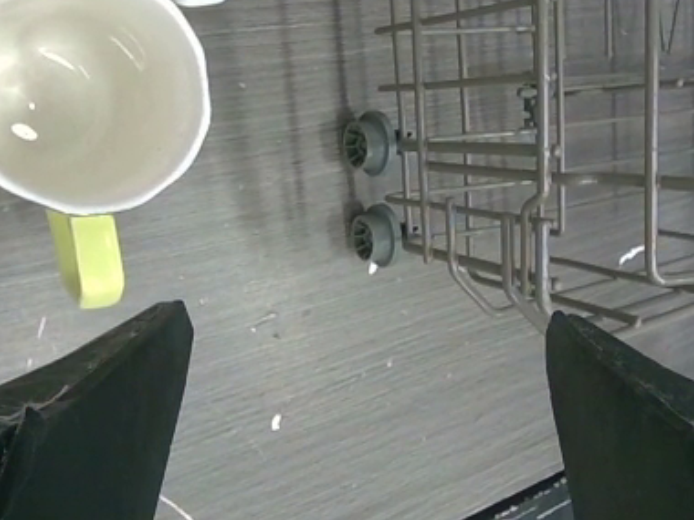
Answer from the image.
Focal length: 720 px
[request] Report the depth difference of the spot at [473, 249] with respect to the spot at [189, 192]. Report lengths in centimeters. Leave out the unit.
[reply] 9.2
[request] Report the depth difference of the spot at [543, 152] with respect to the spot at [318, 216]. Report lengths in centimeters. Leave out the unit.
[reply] -12.1
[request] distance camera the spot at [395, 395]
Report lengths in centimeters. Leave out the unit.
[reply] 44.8
